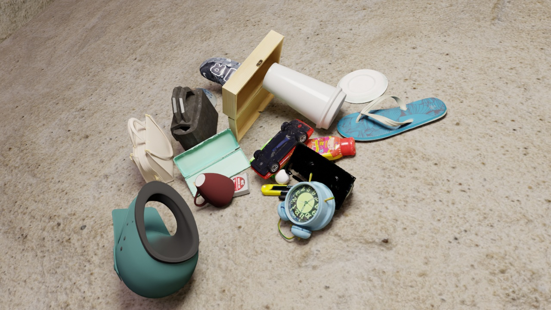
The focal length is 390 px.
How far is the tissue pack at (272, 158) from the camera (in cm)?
111.1
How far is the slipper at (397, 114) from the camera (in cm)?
107.6
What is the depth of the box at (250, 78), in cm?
116.0
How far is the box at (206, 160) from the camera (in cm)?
113.7
